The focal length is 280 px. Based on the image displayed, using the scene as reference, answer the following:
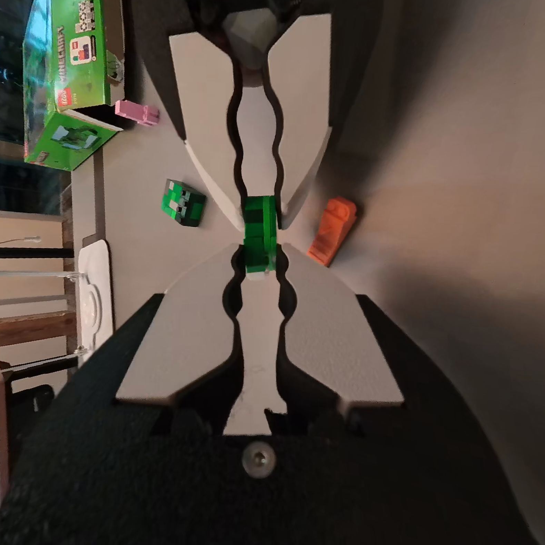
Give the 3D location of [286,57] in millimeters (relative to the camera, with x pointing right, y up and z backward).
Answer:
(5, 91, -115)

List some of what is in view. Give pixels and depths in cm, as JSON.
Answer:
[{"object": "orange brick separator", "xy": [332, 232], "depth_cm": 16.4}, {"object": "green cube build", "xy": [183, 202], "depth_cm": 24.9}, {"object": "green set box", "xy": [69, 53], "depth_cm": 31.4}, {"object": "small green lego assembly", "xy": [258, 238], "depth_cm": 13.8}]

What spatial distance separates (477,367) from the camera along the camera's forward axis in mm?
131

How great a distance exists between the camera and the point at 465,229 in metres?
0.131

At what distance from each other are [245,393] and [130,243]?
26.4 centimetres

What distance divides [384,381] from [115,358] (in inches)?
2.67

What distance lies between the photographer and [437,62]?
13.4 cm

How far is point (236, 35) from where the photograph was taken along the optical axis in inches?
5.03

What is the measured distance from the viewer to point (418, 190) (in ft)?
0.469

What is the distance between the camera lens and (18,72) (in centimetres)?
241.8

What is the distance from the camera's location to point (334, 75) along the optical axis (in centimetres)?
11.8

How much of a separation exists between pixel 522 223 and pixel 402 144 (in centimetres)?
6.4

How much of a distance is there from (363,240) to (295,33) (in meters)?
0.103

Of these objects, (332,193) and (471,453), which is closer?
(471,453)

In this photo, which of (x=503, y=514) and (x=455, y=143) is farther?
(x=455, y=143)

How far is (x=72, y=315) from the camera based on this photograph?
214.9cm

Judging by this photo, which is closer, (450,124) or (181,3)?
(181,3)

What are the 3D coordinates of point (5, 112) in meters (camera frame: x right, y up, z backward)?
(-2.592, 1.549, -2.495)
